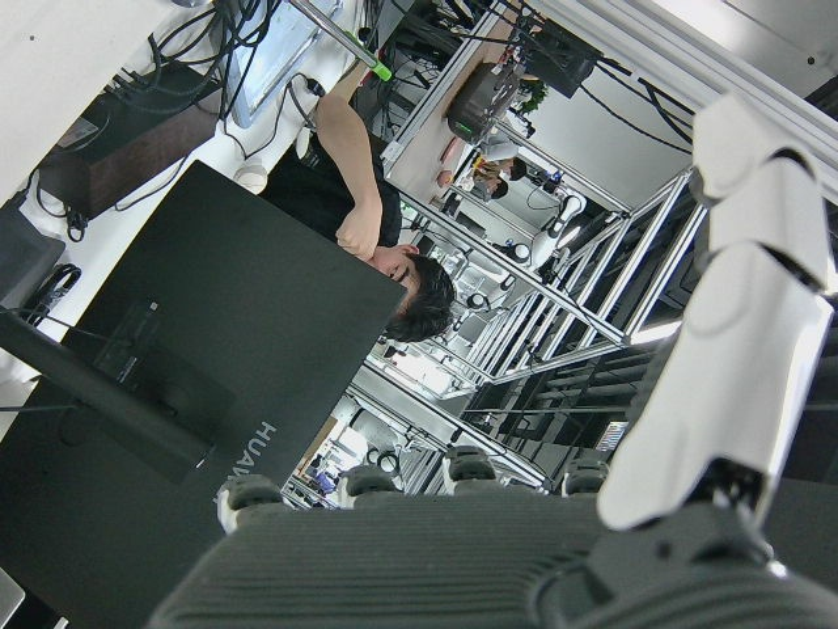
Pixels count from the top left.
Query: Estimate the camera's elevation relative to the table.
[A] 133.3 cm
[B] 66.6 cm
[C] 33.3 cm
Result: C
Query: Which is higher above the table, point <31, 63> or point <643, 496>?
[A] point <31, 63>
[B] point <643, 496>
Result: B
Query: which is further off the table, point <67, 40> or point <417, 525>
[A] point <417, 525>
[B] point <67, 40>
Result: A
